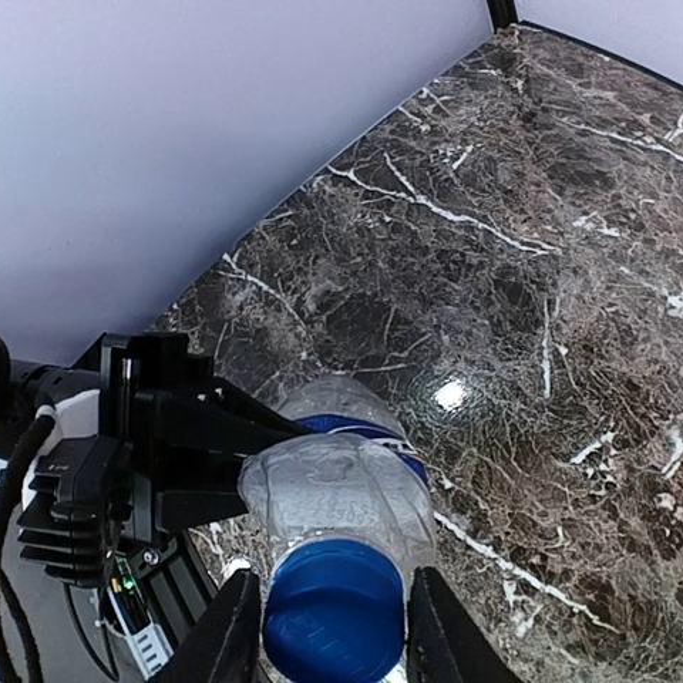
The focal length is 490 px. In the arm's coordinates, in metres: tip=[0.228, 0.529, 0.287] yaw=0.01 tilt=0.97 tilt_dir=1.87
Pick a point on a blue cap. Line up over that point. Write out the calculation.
Blue cap: at (336, 598)
Spot straight below the gripper: (335, 589)
Error right in the picture ≈ 0.003 m
Error up in the picture ≈ -0.002 m
Picture right, in the arm's axes = (cos(yaw), sin(yaw)) = (cos(0.01), sin(0.01)) = (1.000, 0.010)
Picture up, in the arm's axes = (-sin(yaw), cos(yaw)) = (-0.010, 1.000)
Move = error right * picture right + error up * picture up = 0.003 * (1.000, 0.010) + (-0.002) * (-0.010, 1.000) = (0.003, -0.002) m
New position = tip + move = (0.228, 0.529) + (0.003, -0.002) = (0.231, 0.527) m
Length of the move = sqrt(0.003^2 + (-0.002)^2) = 0.004 m
Already lined up (within 0.02 m)? 0.004 < 0.02, so yes
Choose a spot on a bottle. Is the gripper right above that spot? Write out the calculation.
Bottle: at (339, 494)
Spot straight below the gripper: (335, 589)
Error right in the picture ≈ -0.011 m
Error up in the picture ≈ 0.025 m
Picture right, in the arm's axes = (cos(yaw), sin(yaw)) = (cos(0.01), sin(0.01)) = (1.000, 0.010)
Picture up, in the arm's axes = (-sin(yaw), cos(yaw)) = (-0.010, 1.000)
Move = error right * picture right + error up * picture up = -0.011 * (1.000, 0.010) + 0.025 * (-0.010, 1.000) = (-0.011, 0.025) m
New position = tip + move = (0.228, 0.529) + (-0.011, 0.025) = (0.217, 0.554) m
Length of the move = sqrt((-0.011)^2 + 0.025^2) = 0.027 m
Lined up (within 0.02 m)? 0.027 >= 0.02, so no
